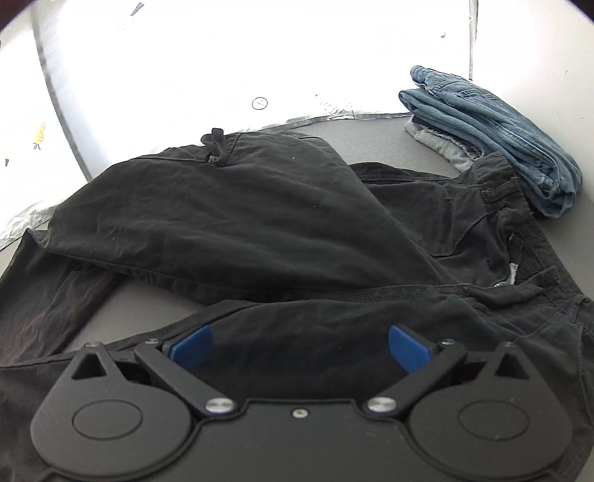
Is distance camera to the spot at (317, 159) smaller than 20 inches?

yep

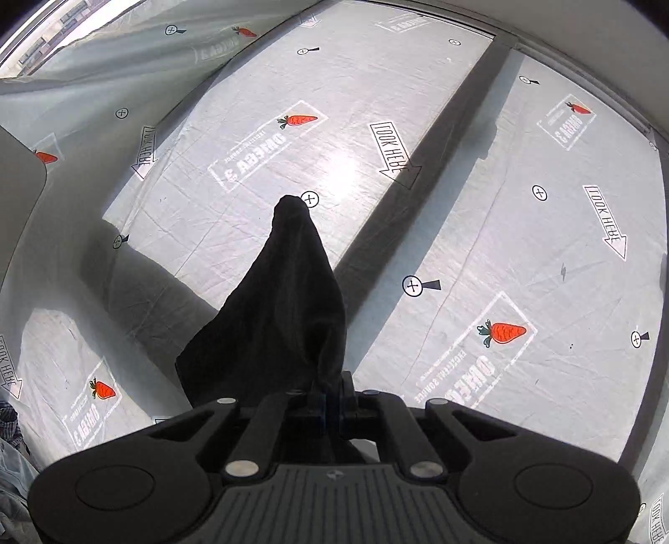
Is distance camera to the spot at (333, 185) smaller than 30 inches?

yep

